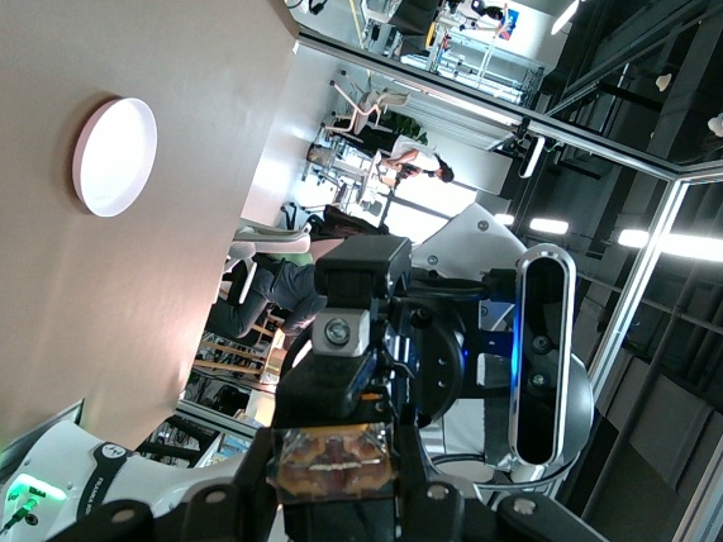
Q1. Which one is less deep in the scene, the spot at (117,378) or the spot at (400,79)?
A1. spot at (117,378)

Q2. dist the spot at (148,276) to the spot at (117,378)? Measure in millimetres. Number only.
A2. 211

Q3. The spot at (465,226) from the spot at (157,57), distance? Measure in millimetres. Number only.
A3. 658

Q4. Depth estimate for the spot at (465,226), please. Measure in millimetres. Number only.
A4. 286

